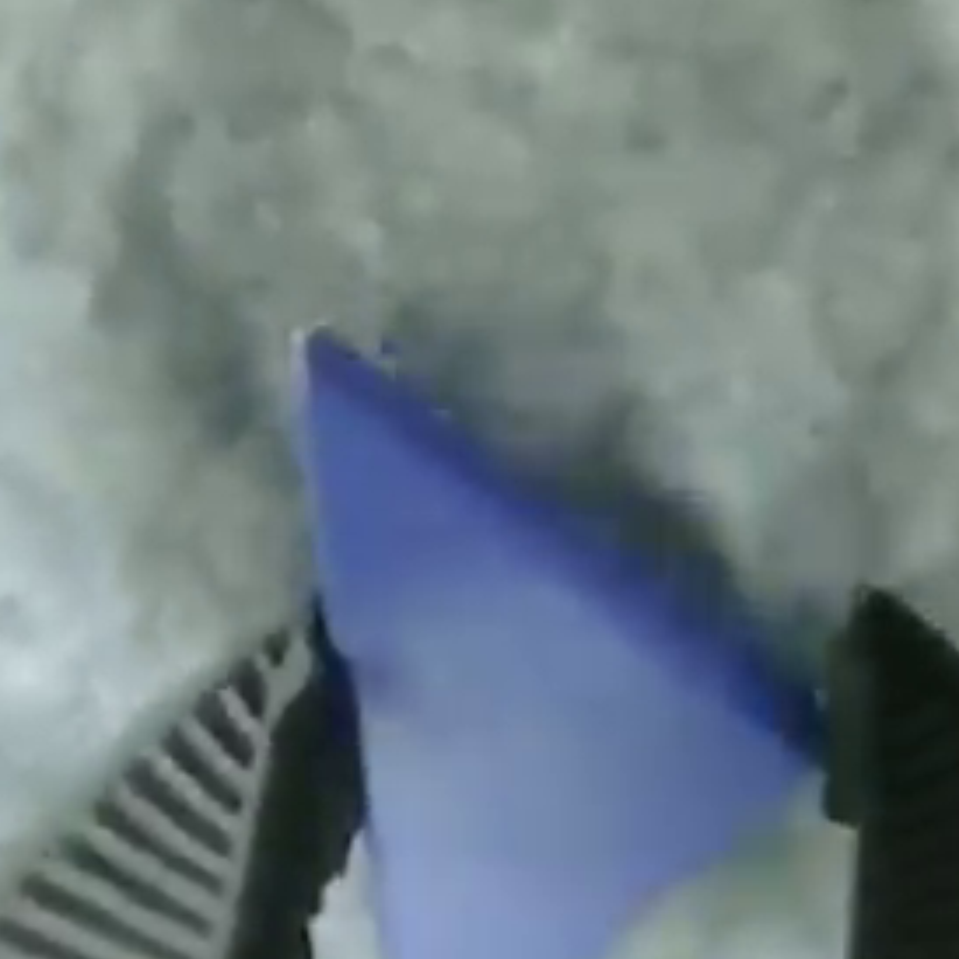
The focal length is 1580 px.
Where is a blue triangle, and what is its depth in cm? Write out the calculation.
Location: (575, 743)
Opposite edges: (358, 710), (747, 640)
Size in the image = sqrt((747 - 358)**2 + (710 - 640)**2) = 395 px
Real size ~ 2.9 cm
Distance from the camera = focal length * real size / size in the image = 1580 * 2.9 / 395 = 11.6 cm
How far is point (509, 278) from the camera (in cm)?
10.4
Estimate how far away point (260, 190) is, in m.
0.100
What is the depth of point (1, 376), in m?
0.107
